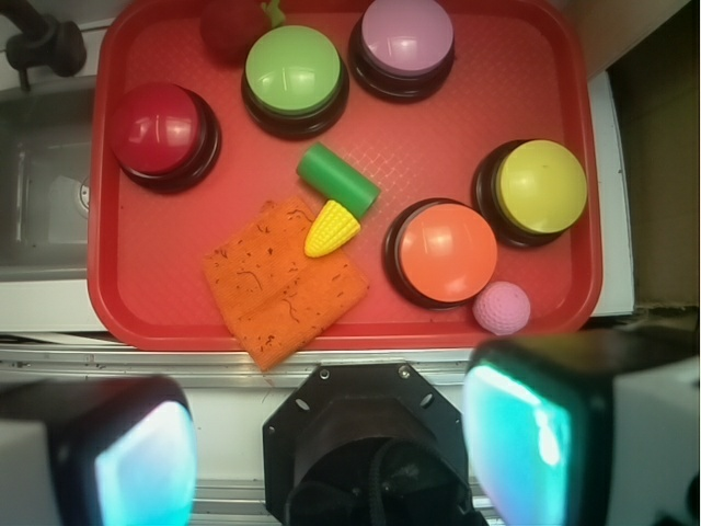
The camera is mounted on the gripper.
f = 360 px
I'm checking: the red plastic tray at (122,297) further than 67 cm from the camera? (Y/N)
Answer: N
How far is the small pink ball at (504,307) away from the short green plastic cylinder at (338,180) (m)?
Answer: 0.150
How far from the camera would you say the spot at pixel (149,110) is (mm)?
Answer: 258
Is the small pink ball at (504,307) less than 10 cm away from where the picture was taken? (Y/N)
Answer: N
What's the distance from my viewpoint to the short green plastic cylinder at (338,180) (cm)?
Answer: 26.4
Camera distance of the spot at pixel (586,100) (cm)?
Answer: 28.8
